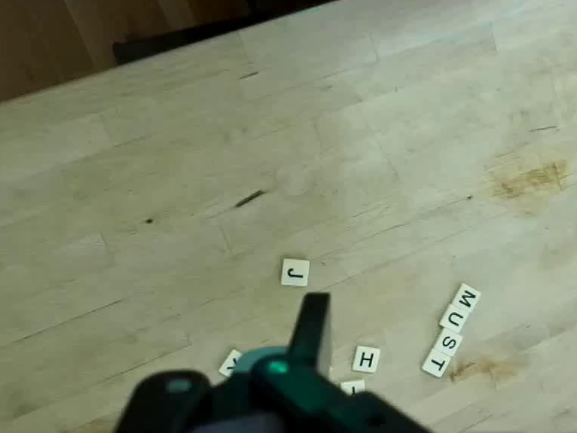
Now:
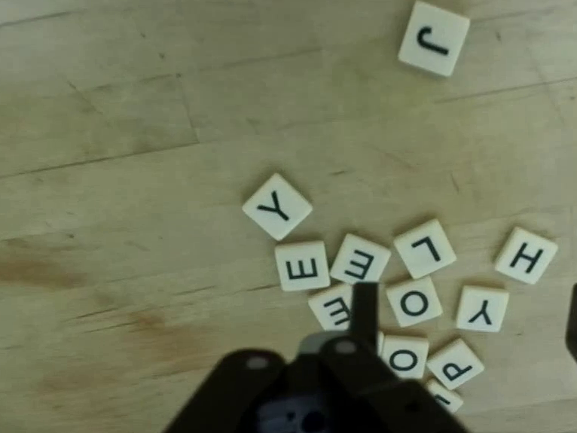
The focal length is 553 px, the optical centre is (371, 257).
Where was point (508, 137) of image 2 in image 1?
[341, 305]
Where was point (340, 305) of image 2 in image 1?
hidden
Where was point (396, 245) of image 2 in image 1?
hidden
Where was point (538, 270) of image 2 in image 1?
[374, 364]
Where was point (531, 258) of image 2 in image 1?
[369, 359]
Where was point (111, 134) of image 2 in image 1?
[146, 350]
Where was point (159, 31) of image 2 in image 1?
[167, 297]
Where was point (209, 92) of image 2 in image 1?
[194, 319]
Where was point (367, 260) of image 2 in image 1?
hidden
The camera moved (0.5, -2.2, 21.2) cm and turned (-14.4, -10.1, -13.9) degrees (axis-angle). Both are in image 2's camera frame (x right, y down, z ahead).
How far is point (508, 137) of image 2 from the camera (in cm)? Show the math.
In image 1: (341, 305)
Lens distortion: small
Without the rotation = (341, 305) rotated by (14.4, 10.1, 13.9) degrees = (445, 169)
Parallax in x = 445 - 508 = -63 px
Pixels from centre = 445 - 371 = 74 px
Depth = (focal length * move right - pixels from centre * move ahead) / parallax = (553 * 0.5 - 74 * 21.2) / (-63) = (276.5 - 1568.8) / (-63) = -1292.3 / (-63) = 20.5 cm
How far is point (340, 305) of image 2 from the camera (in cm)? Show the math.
In image 1: hidden, so can't triangulate
Depth by eye ≈ 21.9 cm
